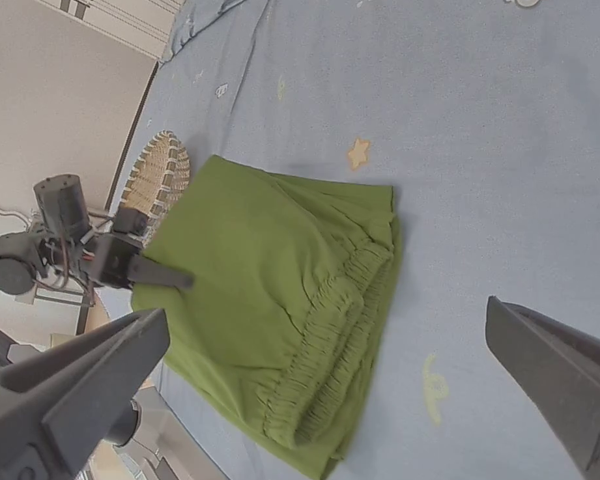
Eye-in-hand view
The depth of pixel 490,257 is 9.2 inches.
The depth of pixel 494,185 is 9.3 inches.
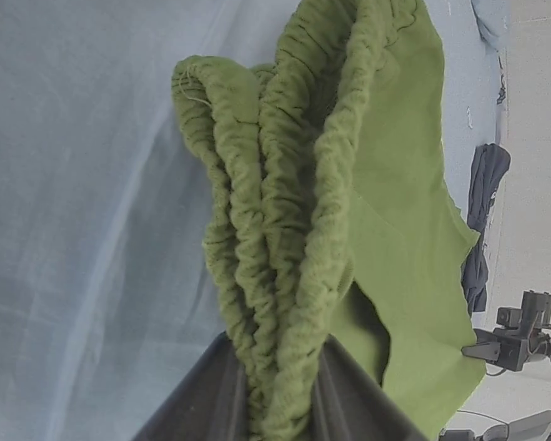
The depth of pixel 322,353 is 3.0 inches.
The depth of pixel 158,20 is 3.7 inches.
